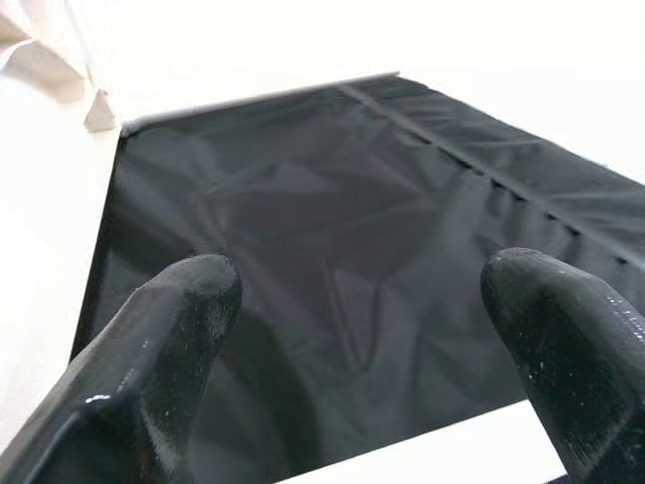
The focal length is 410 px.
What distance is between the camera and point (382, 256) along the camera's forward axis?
0.32 m

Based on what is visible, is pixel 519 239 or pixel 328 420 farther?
pixel 519 239

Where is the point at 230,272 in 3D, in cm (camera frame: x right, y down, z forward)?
(-2.1, 0.7, 9.0)

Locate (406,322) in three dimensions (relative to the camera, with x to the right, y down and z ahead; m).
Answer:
(0.053, 0.054, 0.269)

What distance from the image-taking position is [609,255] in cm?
30.2

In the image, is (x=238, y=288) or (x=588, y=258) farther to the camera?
(x=588, y=258)

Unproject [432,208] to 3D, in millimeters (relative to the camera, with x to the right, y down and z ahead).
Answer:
(94, -28, 357)

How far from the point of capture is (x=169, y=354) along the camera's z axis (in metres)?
0.06

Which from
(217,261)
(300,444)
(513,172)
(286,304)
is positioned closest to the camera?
(217,261)

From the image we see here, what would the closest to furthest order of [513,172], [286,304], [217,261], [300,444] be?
[217,261]
[300,444]
[286,304]
[513,172]

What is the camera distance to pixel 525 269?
82mm

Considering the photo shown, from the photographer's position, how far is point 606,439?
0.06 metres

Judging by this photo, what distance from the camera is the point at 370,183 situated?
0.39 meters

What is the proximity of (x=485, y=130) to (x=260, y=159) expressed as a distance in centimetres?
25.3

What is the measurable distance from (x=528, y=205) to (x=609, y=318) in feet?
1.05

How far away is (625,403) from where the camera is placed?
0.06 m

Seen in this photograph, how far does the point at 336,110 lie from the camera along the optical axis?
52.6 cm

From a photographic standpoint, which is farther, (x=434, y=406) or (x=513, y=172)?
(x=513, y=172)

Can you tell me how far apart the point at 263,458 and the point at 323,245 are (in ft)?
0.53

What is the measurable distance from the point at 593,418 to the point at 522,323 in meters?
0.02

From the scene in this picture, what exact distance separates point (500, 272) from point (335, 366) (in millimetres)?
177

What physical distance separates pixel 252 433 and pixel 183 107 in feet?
1.53

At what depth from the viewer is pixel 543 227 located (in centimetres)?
33.0
